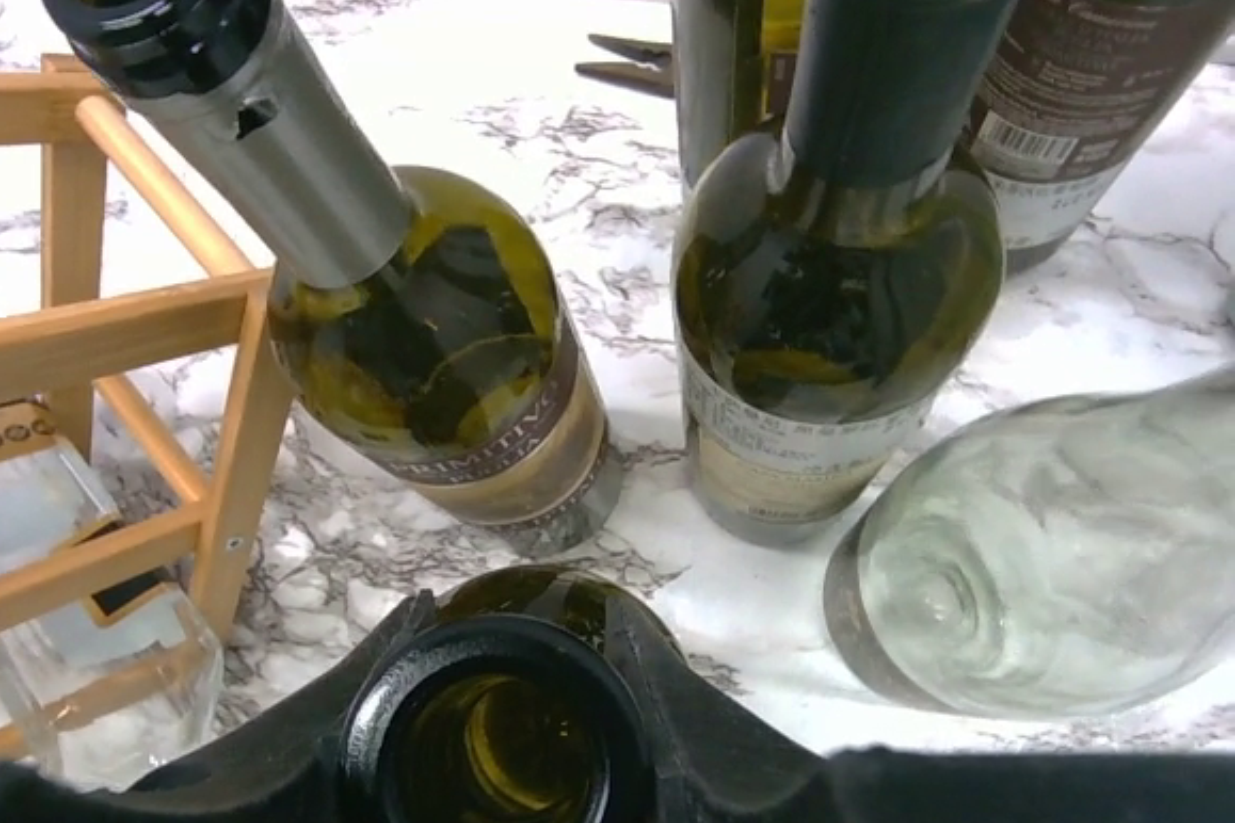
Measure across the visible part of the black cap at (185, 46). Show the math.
True span ≈ 2.4 cm
Edge pixels: (71, 46), (257, 46)
Apparent span = 257 - 71 = 186 px
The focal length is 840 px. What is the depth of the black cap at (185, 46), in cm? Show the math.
Depth = focal length · true span / apparent span = 840 · 2.4 / 186 = 10.8 cm
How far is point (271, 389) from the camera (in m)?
0.262
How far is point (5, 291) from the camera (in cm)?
46.8
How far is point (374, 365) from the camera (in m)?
0.189
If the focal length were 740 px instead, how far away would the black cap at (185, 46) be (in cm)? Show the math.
Depth = focal length · true span / apparent span = 740 · 2.4 / 186 = 9.5 cm
